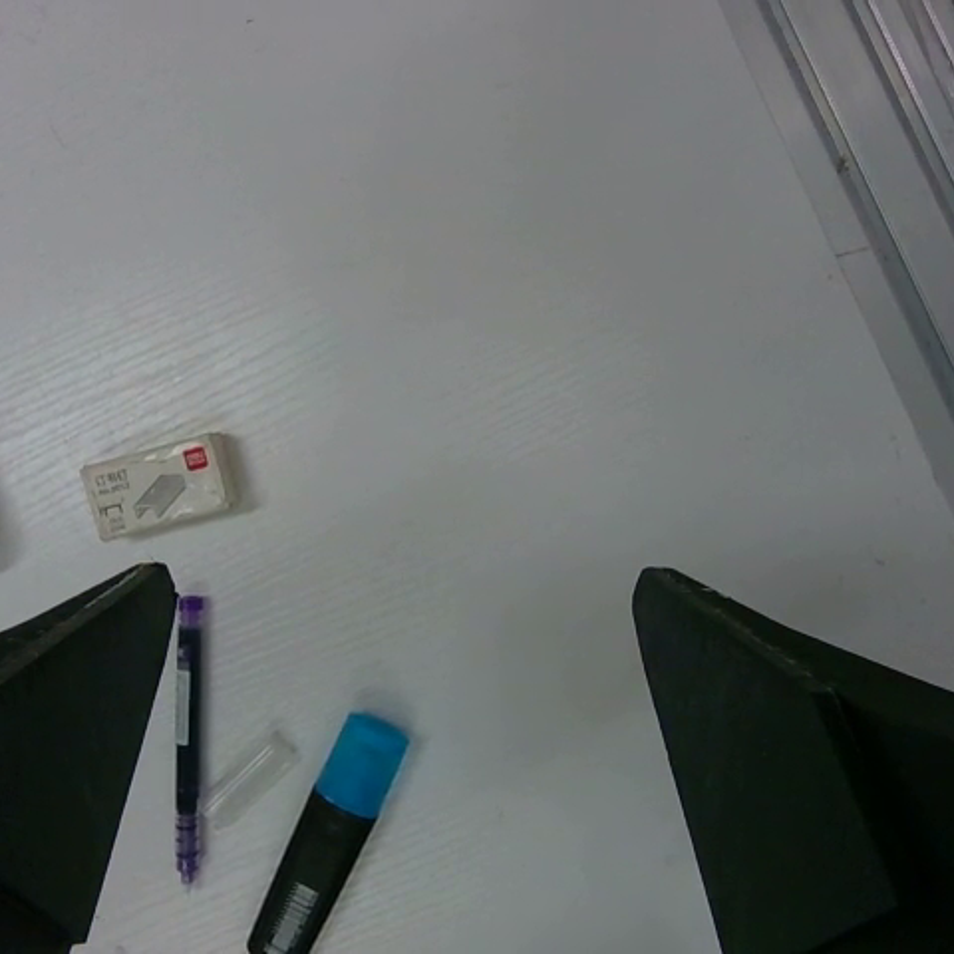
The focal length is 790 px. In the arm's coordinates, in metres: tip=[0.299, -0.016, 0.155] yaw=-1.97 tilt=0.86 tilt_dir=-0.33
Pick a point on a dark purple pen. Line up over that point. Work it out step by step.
Dark purple pen: pixel (191, 605)
Where the gripper would land: (437, 529)
Gap right in the picture ≈ -0.097 m
Gap up in the picture ≈ -0.030 m
Picture right, in the arm's axes = (cos(yaw), sin(yaw)) = (cos(-1.97), sin(-1.97)) = (-0.389, -0.921)
Picture up, in the arm's axes = (-sin(yaw), cos(yaw)) = (0.921, -0.389)
Move = gap right × picture right + gap up × picture up = -0.097 × (-0.389, -0.921) + (-0.030) × (0.921, -0.389) = (0.010, 0.101) m
Target = tip + move = (0.299, -0.016) + (0.010, 0.101) = (0.309, 0.085) m
Length of the move = √(0.010² + 0.101²) = 0.101 m
Lined up before the move (within 0.02 m)? 0.101 ≥ 0.02, so no
